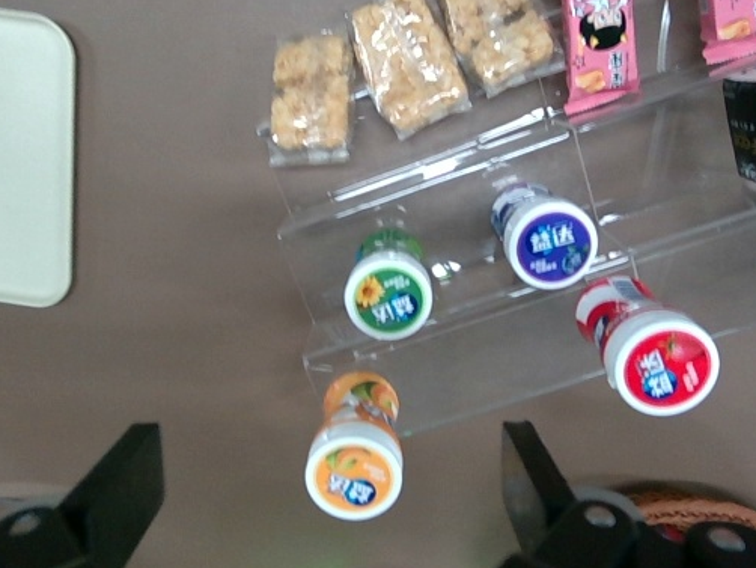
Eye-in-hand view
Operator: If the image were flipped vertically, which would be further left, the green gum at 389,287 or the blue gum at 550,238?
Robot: the green gum
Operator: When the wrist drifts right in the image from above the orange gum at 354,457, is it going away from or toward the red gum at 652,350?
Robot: toward
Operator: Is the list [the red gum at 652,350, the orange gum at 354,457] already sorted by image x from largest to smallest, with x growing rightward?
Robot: yes
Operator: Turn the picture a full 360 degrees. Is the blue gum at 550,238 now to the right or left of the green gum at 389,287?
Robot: right
